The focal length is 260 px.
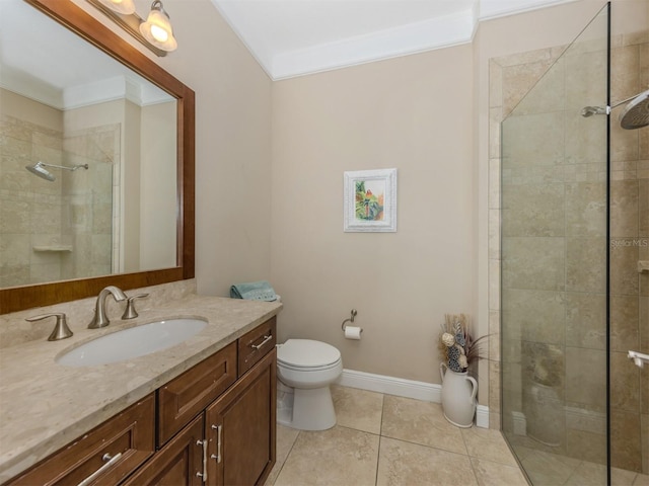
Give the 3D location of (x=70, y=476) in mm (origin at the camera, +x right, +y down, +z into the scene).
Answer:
(-456, 420, 470)

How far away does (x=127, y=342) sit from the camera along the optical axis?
0.96 m

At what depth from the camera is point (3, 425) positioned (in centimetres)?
44

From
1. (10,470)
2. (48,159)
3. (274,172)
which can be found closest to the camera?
(10,470)

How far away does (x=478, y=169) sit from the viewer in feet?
5.49

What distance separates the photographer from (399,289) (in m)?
1.97

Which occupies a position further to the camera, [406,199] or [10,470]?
[406,199]

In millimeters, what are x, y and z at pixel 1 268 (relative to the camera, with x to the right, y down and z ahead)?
(-941, 75, 763)

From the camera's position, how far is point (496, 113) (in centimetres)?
164

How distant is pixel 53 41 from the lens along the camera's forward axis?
2.92ft

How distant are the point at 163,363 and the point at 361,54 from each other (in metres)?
2.33

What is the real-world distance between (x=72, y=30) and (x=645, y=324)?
8.87ft

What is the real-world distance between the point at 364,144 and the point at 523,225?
118 centimetres

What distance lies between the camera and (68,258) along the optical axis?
0.92 meters

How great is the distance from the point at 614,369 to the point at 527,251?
67cm

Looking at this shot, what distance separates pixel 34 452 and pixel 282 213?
1.94m

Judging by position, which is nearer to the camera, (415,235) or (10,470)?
(10,470)

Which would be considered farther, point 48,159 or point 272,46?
point 272,46

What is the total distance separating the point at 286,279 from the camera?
7.37 feet

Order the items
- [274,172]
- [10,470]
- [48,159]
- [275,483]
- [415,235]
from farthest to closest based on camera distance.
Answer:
[274,172] > [415,235] > [275,483] > [48,159] > [10,470]

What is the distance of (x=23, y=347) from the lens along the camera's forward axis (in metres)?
0.76

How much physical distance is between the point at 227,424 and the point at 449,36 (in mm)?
2571

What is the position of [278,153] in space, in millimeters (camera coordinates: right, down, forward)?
(-397, -773, 2256)
